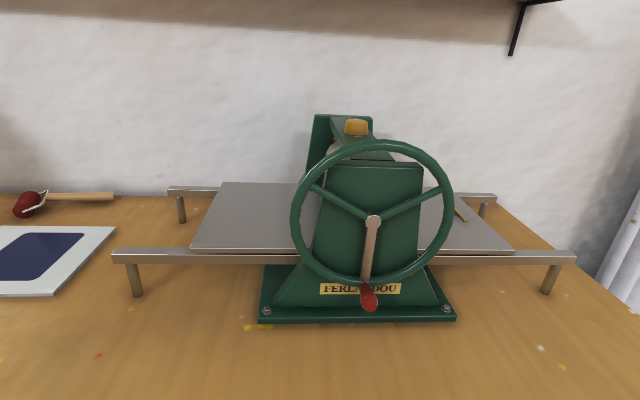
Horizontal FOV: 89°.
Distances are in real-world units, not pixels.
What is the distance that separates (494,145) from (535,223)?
300 millimetres

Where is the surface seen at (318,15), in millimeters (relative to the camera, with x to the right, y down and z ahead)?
(-3, -388, 688)

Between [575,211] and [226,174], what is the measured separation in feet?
3.246

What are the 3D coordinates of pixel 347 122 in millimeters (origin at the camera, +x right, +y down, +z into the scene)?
(44, -125, 528)

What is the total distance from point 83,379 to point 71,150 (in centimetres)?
59.3

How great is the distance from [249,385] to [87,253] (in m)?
0.408

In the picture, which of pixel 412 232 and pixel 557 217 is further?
pixel 557 217

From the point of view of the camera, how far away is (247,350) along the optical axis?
1.419ft

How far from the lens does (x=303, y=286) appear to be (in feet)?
1.547

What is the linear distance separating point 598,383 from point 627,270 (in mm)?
681

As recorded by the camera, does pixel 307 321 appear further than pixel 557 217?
No

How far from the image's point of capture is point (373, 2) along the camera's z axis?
2.246 feet

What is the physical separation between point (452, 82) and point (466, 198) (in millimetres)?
275

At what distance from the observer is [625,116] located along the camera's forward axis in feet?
2.736

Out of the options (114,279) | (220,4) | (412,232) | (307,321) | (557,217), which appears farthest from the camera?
(557,217)

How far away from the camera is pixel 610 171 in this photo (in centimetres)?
90.0

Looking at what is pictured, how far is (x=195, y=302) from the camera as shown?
505 millimetres

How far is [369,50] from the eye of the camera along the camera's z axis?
0.724m

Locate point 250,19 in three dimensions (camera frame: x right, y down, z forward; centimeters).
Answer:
(-14.5, -37.6, 68.2)

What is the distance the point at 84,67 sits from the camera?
698mm

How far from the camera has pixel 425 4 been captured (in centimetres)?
69.3

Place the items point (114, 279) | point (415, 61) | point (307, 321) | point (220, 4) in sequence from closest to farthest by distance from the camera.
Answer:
point (307, 321)
point (114, 279)
point (220, 4)
point (415, 61)

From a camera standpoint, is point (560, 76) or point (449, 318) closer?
point (449, 318)
